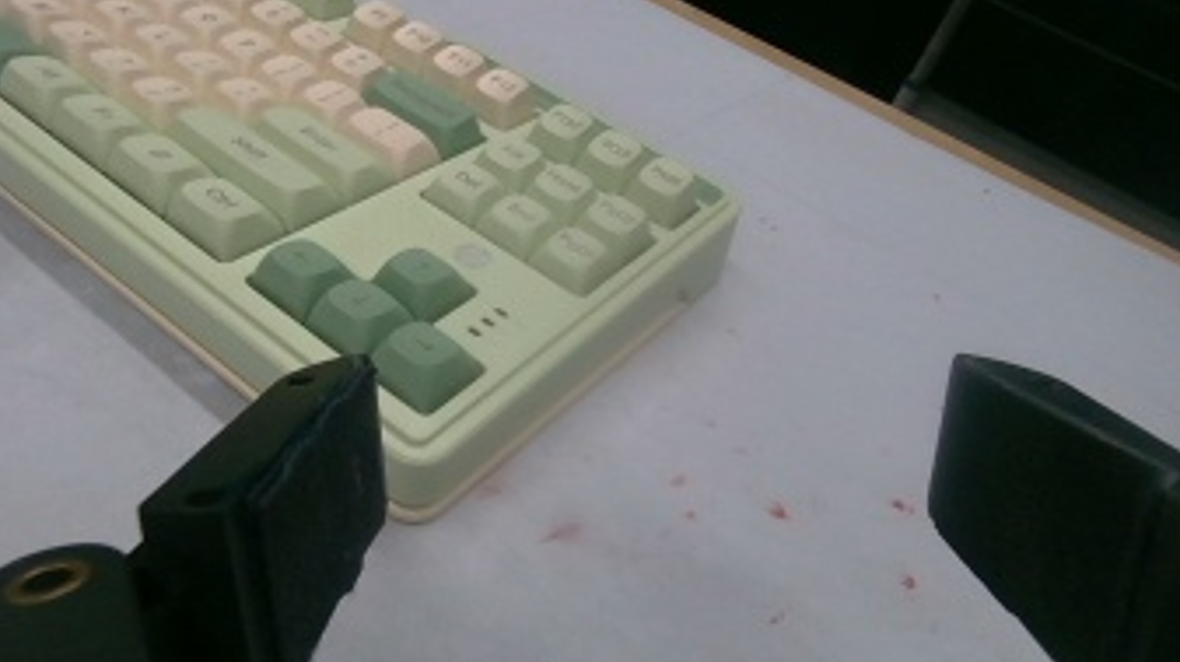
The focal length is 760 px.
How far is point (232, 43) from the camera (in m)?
0.236
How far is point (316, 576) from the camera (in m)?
0.078
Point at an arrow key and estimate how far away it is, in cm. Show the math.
Position in the image: (365, 309)
Edge pixels: (329, 290), (381, 342)
Apparent size = √((381 − 329)² + (342 − 290)²) = 74 px
Real size ≈ 1.7 cm
Depth = focal length × real size ÷ apparent size = 760 × 1.7 ÷ 74 = 17.5 cm
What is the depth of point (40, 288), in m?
0.186
